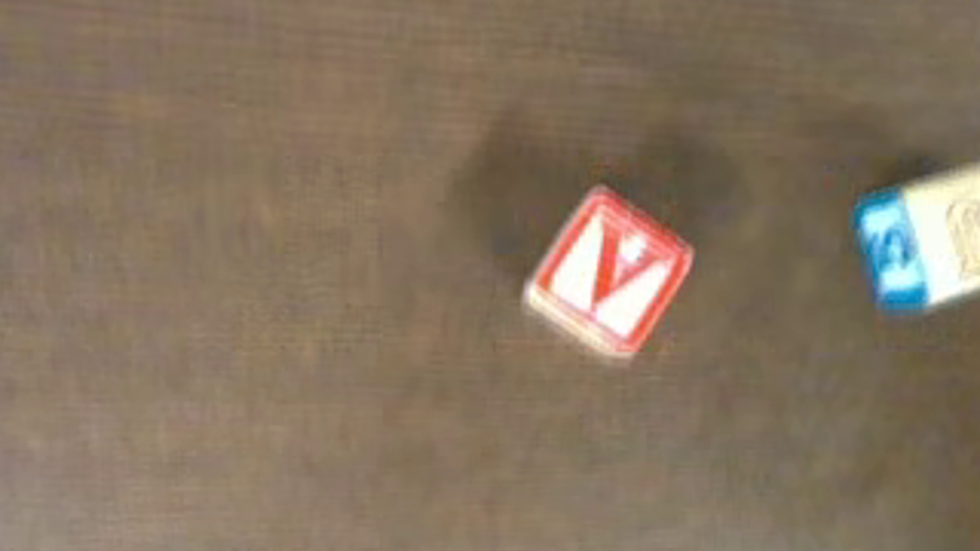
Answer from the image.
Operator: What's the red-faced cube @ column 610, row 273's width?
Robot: 3.1 centimetres
